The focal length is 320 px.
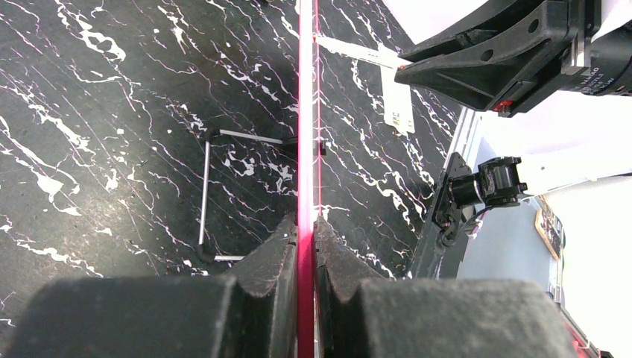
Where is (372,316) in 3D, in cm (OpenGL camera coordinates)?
(0.6, -1.3, -3.1)

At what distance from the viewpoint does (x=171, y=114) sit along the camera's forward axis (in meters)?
0.364

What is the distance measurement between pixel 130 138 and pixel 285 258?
310 mm

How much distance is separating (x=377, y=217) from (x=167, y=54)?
0.377m

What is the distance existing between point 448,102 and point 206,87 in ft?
1.918

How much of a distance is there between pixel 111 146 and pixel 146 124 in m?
0.043

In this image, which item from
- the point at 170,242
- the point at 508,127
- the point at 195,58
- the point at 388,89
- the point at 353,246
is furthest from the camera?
the point at 508,127

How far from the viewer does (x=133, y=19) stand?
36.4 centimetres

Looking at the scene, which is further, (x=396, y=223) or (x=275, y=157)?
(x=396, y=223)

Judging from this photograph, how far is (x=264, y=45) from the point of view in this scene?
46.9 centimetres

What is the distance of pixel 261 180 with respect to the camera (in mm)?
413

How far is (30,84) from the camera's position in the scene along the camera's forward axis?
0.964 ft

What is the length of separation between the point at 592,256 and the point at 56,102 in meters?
1.372

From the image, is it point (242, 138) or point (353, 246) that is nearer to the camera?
point (242, 138)

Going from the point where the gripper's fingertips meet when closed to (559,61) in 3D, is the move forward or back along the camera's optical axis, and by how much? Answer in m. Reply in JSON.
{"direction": "forward", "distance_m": 0.044}

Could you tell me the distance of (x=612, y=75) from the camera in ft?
0.668

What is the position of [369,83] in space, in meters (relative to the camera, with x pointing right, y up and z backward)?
(0.110, 0.183, -0.596)

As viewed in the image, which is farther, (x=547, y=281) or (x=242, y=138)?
(x=547, y=281)

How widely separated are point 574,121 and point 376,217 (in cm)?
58.1

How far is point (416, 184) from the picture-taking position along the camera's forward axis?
607mm

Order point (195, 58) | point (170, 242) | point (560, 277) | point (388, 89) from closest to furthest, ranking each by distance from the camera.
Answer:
point (170, 242) → point (195, 58) → point (388, 89) → point (560, 277)

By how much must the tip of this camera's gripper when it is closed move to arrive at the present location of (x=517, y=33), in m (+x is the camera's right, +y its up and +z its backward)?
(0.128, 0.108, -0.044)

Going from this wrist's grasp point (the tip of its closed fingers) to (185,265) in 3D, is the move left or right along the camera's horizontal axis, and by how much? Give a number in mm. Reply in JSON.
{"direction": "left", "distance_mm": 127}

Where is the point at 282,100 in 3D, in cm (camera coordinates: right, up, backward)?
(-4.0, 11.8, -46.4)

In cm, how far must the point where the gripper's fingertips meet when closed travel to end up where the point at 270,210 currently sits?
26.7

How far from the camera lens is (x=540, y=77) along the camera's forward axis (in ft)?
0.701

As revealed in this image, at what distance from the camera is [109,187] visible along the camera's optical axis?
0.312 meters
